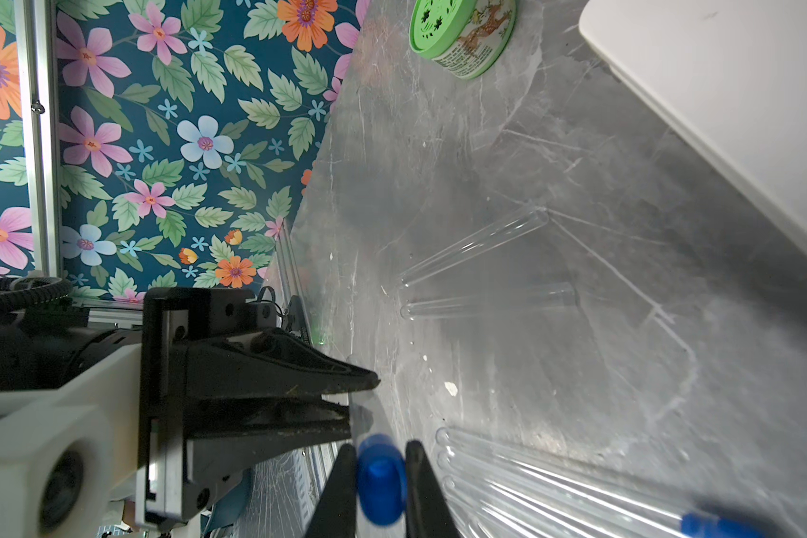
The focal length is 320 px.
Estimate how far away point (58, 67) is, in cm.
47.5
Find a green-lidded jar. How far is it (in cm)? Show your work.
Pixel: (460, 32)
Endpoints: (409, 39), (508, 39)
Apparent span = 508 − 409 = 99 px
True span ≈ 7.4 cm
Distance = focal length × true span ÷ apparent span = 320 × 7.4 ÷ 99 = 23.9 cm
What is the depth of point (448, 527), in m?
0.062
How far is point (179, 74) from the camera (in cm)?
51.6
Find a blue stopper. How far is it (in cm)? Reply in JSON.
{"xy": [380, 462], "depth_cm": 8.4}
